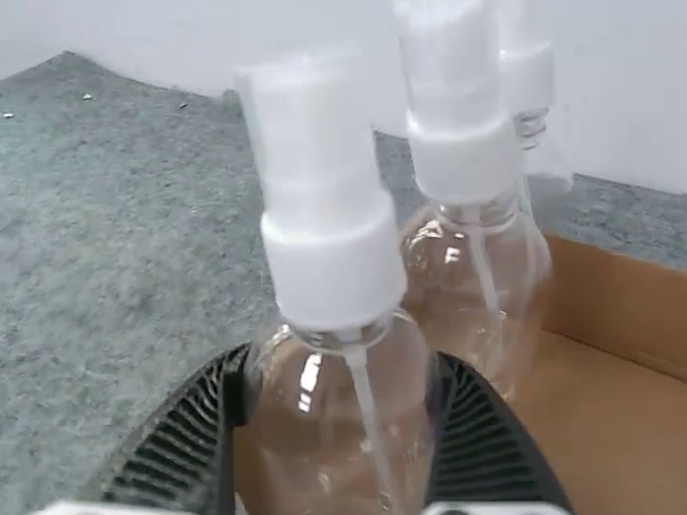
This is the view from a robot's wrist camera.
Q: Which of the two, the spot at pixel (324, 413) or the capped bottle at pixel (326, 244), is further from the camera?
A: The spot at pixel (324, 413).
